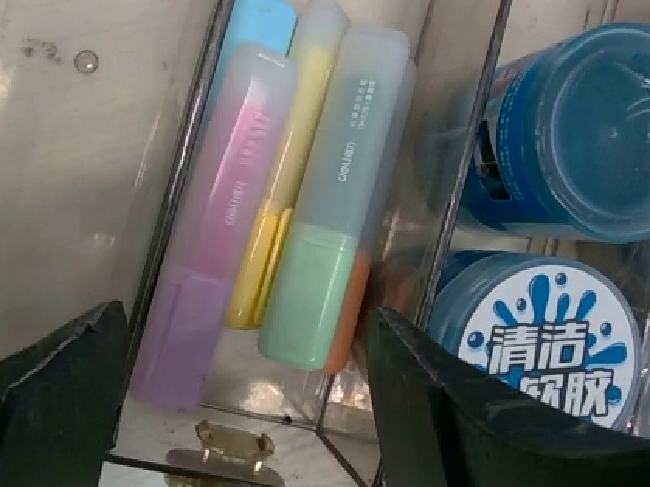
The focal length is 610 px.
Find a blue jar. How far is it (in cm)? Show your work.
Position in the image: (596, 127)
Edge pixels: (584, 237), (604, 25)
Size in the image = √((604 - 584)² + (237 - 25)²) = 213 px
Physical size ≈ 6.1 cm
Distance = focal length × physical size / size in the image = 610 × 6.1 / 213 = 17.5 cm
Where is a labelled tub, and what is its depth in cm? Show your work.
Position in the image: (542, 346)
Edge pixels: (456, 277), (638, 372)
Size in the image = √((638 - 456)² + (372 - 277)²) = 205 px
Physical size ≈ 6.2 cm
Distance = focal length × physical size / size in the image = 610 × 6.2 / 205 = 18.4 cm
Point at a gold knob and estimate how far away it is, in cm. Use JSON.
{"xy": [224, 469], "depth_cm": 17.1}
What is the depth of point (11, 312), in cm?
21.1
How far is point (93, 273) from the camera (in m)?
0.216
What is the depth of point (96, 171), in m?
0.215
